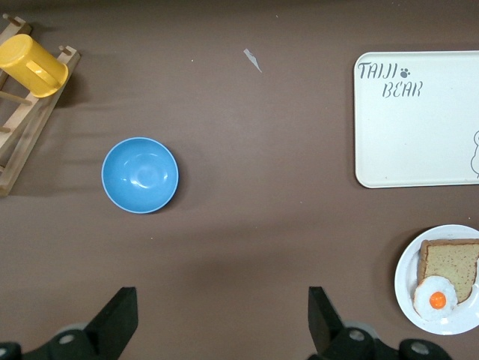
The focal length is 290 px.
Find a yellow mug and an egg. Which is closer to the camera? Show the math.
Yellow mug: pixel (25, 60), depth: about 43.6 cm
Egg: pixel (435, 303), depth: about 55.8 cm
Depths: 43.6 < 55.8
Closer: yellow mug
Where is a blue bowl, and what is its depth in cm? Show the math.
Location: (138, 169)
Edge pixels: (102, 175), (178, 175)
Size in the image = 178 - 102 = 76 px
Actual size: about 13.3 cm
Depth = focal length * actual size / size in the image = 290 * 13.3 / 76 = 50.8 cm
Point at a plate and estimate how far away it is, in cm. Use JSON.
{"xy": [462, 319], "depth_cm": 57.2}
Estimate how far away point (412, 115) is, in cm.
57.2
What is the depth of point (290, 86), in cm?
56.2
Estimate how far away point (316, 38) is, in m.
0.559
